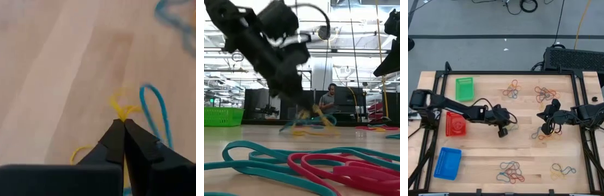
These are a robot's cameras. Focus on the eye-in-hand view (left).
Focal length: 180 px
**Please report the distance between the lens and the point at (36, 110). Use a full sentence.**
From the lens, the point at (36, 110) is about 16.3 cm away.

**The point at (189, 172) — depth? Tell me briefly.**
The depth of the point at (189, 172) is 3.5 cm.

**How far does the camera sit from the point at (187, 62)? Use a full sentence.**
The camera's distance to the point at (187, 62) comes out to 19.4 cm.

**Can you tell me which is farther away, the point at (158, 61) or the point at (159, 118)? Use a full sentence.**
Between the point at (158, 61) and the point at (159, 118), the object deeper in the scene is the point at (158, 61).

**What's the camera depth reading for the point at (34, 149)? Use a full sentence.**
Looking through the camera, the point at (34, 149) is about 14.8 cm away.

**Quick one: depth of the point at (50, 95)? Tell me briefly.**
The depth of the point at (50, 95) is 17.0 cm.

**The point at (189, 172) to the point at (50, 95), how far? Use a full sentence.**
Between the point at (189, 172) and the point at (50, 95), the distance is 15.0 cm.

